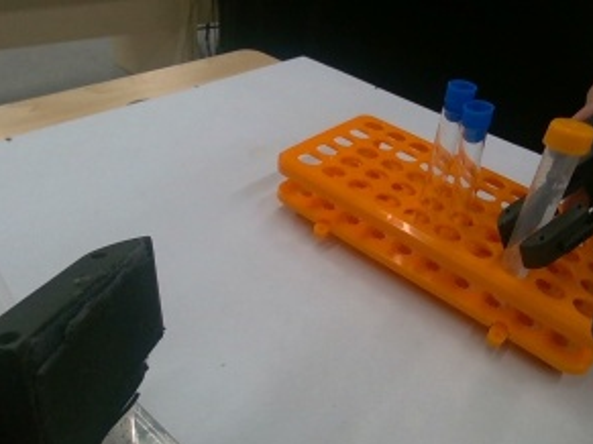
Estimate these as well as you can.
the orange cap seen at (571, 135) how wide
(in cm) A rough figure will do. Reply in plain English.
Approximately 2 centimeters.
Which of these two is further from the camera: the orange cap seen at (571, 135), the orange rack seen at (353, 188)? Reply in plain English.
The orange rack lies farther out.
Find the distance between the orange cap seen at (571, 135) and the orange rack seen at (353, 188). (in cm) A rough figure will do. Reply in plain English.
Around 14 centimeters, point to point.
